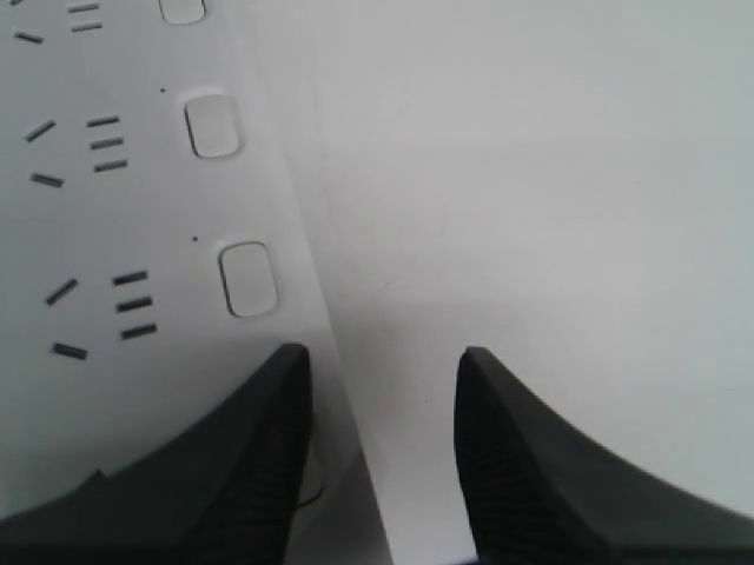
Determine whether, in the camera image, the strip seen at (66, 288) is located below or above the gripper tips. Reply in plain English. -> The strip seen at (66, 288) appears above the gripper tips in the camera image.
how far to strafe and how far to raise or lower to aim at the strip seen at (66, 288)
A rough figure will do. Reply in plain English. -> You'd go 6 centimeters left and 3 centimeters up.
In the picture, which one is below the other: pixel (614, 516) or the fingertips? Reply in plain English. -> Pixel (614, 516) appears below the fingertips in the picture.
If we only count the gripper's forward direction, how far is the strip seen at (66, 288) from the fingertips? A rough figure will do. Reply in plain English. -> 1 centimeter ahead.
